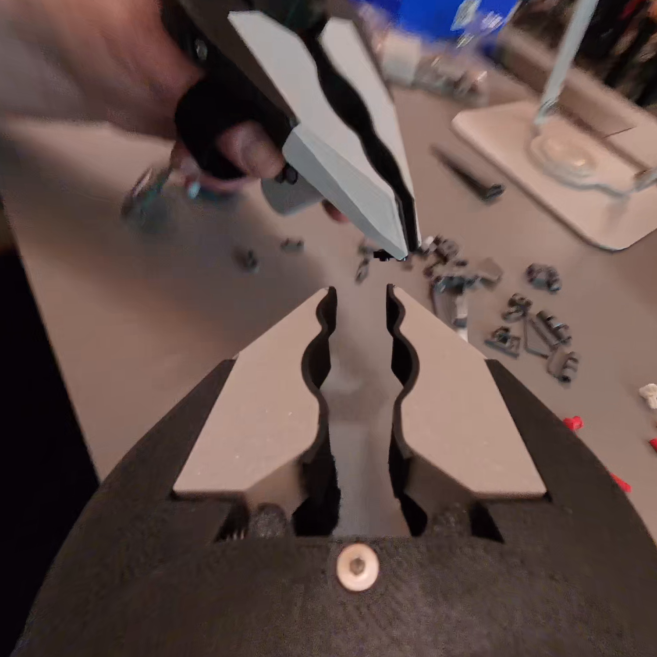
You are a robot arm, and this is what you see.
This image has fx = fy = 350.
Q: Does the spot at (432, 548) lie farther from the camera than the spot at (144, 81)? Answer yes or no.
A: No.
Q: How far does the spot at (495, 307) lie from the point of view of this shot?
A: 240 mm.
Q: How far back from the lens is the spot at (651, 401)?
A: 207 mm.
